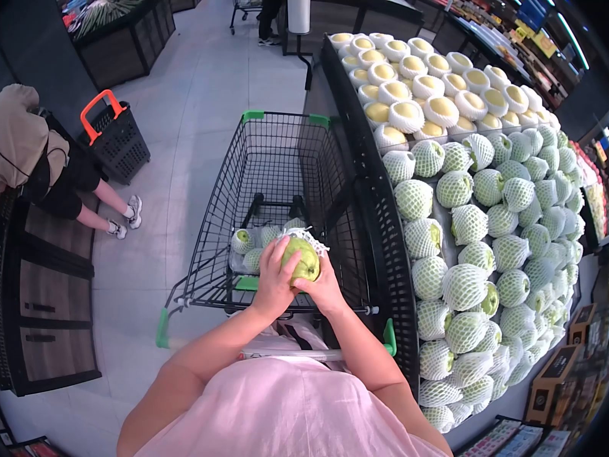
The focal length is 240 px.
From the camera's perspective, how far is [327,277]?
0.422m

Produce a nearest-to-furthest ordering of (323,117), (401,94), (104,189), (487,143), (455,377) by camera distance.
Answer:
(455,377)
(487,143)
(401,94)
(323,117)
(104,189)

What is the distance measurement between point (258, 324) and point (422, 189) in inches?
18.00

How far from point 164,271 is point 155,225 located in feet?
1.069

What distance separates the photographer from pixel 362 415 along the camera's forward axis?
22.6cm

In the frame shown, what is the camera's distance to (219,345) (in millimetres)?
352

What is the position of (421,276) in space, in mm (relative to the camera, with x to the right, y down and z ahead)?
(252, 101, 452)

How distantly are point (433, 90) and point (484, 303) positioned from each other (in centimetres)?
60.0

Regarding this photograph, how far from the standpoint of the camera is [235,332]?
375 millimetres

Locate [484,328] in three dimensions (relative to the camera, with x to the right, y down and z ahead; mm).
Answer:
(394, 213, 361)

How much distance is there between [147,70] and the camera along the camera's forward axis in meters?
1.885

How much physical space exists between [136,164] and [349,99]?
1545 millimetres

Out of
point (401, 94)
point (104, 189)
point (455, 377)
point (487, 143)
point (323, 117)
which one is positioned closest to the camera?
point (455, 377)

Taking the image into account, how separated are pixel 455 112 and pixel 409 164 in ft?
0.783

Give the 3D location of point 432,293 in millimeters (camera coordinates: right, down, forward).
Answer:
(275, 137, 437)

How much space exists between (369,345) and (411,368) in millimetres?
174

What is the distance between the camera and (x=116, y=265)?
1245 mm

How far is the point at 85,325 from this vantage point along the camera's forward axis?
37.92 inches

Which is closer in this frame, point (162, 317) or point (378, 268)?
point (162, 317)

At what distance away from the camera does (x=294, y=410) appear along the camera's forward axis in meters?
0.223

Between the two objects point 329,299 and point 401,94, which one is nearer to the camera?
point 329,299

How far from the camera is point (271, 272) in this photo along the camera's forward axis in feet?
1.284

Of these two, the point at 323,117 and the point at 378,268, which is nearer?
the point at 378,268
